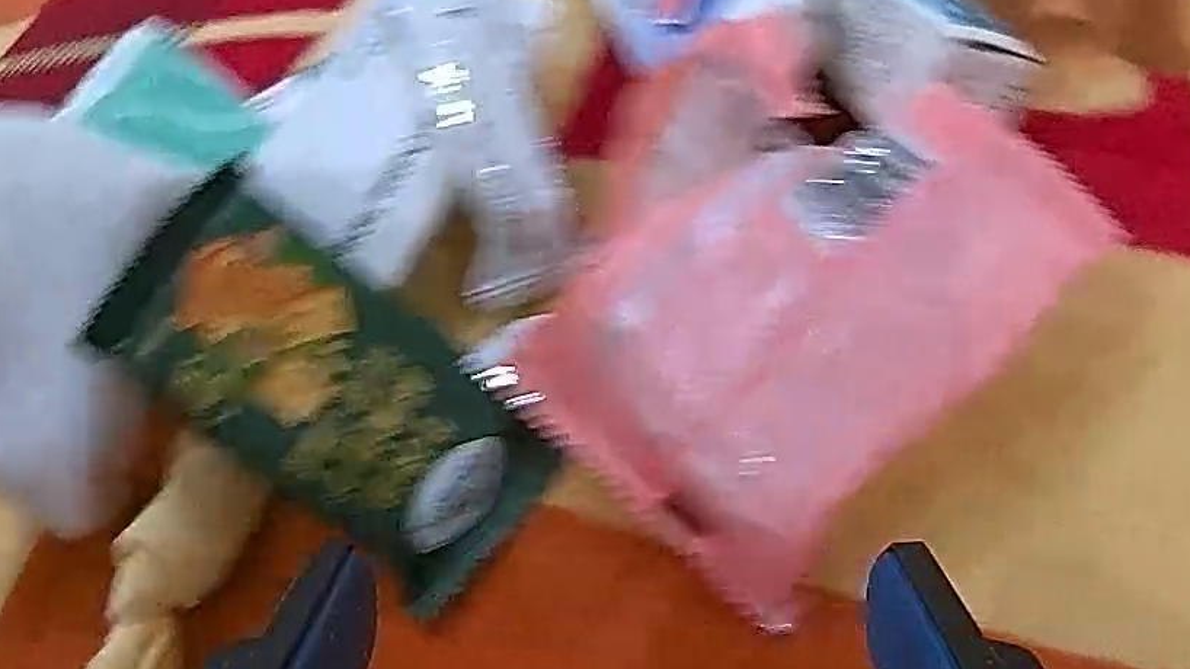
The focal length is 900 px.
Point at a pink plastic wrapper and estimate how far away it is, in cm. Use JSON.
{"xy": [773, 325], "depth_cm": 14.1}
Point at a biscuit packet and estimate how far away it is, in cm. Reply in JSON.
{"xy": [296, 364], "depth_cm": 16.3}
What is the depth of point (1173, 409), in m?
0.140
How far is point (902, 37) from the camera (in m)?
0.162
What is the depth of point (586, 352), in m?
0.153
